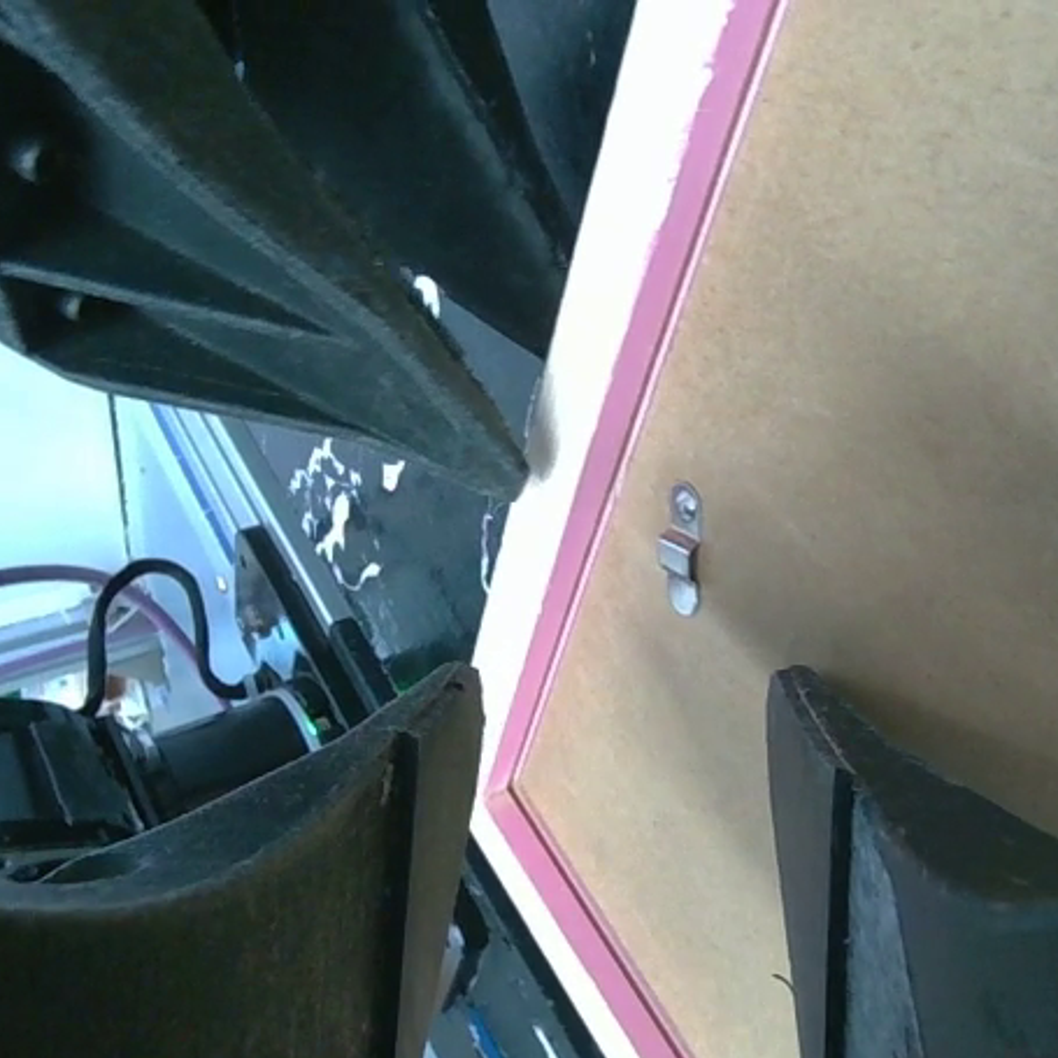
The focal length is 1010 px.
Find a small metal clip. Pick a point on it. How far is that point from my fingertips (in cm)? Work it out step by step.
Where the fingertips would meet: at (617, 688), depth ≈ 14.9 cm
Small metal clip: at (680, 540), depth ≈ 16.9 cm
Forward = object depth - fingertip depth = 16.9 - 14.9 = 2.0 cm
Right of the fingertips ≈ 0.9 cm
Down from the fingertips ≈ -2.2 cm
Straight-line distance = √(forward² + right² + down²) = √(2.0² + 0.9² + (-2.2)²) = 3.1 cm
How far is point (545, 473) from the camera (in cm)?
18.3
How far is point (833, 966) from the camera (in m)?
0.092
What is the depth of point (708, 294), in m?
0.148
